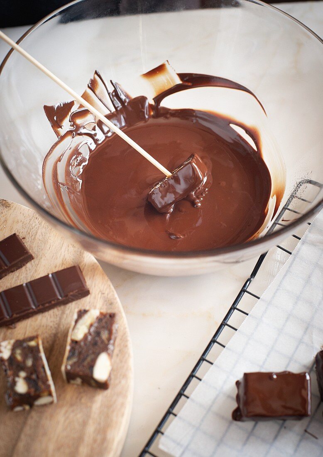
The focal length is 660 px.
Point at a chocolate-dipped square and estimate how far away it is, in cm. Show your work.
Location: (273, 396)
Edge pixels: (236, 400), (309, 392)
Size in the image = √((309 - 236)² + (400 - 392)²) = 73 px
Actual size ≈ 4.0 cm
Depth = focal length · actual size / size in the image = 660 · 4.0 / 73 = 36.2 cm
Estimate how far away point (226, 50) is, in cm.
47.0
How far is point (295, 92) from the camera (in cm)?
44.7
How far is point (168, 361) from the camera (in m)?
0.398
